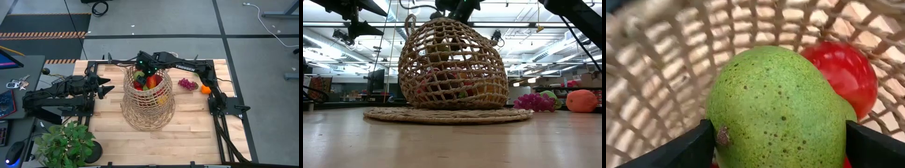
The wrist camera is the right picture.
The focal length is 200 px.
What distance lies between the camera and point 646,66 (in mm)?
170

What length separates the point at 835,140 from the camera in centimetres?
8.9

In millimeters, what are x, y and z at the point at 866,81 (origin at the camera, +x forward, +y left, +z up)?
(154, -88, 2)

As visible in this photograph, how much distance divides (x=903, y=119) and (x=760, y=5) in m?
0.182

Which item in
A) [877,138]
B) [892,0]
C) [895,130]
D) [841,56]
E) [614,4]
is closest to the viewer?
[877,138]

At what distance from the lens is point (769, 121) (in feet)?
0.279

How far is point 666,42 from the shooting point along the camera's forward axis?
6.53 inches

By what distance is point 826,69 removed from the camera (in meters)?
0.157

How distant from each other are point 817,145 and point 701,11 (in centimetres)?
12.8

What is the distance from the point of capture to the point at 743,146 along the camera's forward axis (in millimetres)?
88

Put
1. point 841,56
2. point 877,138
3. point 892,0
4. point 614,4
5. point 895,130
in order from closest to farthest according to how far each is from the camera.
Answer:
point 877,138 → point 892,0 → point 841,56 → point 895,130 → point 614,4

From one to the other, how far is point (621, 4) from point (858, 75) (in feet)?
1.405

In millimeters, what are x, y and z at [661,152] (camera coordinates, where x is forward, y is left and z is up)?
(68, 32, -24)

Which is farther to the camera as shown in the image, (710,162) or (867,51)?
(867,51)

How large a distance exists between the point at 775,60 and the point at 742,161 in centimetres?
5.0

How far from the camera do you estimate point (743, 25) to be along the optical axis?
19.2 cm

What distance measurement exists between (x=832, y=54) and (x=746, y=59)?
0.295 feet

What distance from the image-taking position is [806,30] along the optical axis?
190 mm

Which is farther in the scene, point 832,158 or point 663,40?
point 663,40

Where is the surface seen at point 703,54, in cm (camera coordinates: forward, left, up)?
(21.5, 5.4, 3.1)

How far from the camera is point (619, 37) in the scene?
0.430 ft

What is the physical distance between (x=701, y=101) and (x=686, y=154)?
0.195 m

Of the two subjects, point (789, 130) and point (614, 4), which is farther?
point (614, 4)
